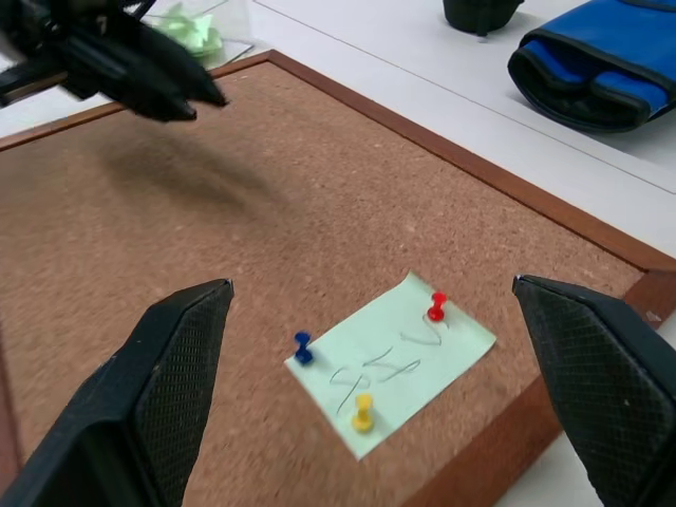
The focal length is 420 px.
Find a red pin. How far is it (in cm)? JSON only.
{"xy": [438, 306], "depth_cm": 17.8}
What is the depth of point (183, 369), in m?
0.073
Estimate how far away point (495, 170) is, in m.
0.253
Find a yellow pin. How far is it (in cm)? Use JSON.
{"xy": [364, 413], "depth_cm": 15.0}
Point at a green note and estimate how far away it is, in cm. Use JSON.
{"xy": [391, 364], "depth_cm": 17.0}
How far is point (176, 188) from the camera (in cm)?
26.3
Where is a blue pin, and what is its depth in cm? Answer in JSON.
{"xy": [303, 346], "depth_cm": 16.7}
